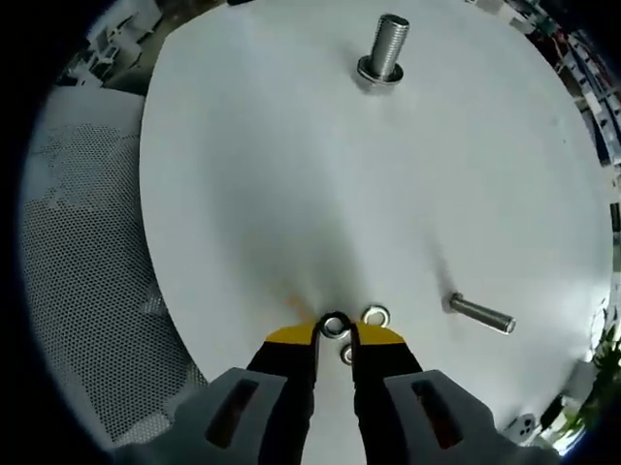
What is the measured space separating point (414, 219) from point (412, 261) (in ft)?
0.090

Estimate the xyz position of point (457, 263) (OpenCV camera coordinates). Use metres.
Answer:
(0.094, 0.022, 0.125)

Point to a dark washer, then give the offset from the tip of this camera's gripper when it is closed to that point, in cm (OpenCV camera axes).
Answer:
(333, 325), offset (-0.7, 0.3, -0.6)

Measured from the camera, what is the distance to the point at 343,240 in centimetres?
12.5

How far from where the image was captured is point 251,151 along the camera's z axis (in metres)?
0.127

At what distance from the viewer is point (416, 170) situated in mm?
128

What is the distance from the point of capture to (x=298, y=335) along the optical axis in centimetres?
8.8

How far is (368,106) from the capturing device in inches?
5.14

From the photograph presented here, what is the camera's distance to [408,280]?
12.4cm

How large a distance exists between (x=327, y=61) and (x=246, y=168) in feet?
0.394

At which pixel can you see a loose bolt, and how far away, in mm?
[481, 315], 85 mm

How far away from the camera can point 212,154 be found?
0.416 ft

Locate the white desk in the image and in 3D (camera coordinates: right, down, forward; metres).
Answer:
(262, 185), at (-0.042, -0.031, 0.126)

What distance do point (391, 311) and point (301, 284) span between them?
6.1cm

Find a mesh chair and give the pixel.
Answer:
[92, 292]

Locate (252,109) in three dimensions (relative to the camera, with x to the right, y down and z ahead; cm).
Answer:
(-5.7, -9.5, 12.9)

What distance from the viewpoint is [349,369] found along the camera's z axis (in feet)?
0.395

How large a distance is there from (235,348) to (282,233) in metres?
0.091
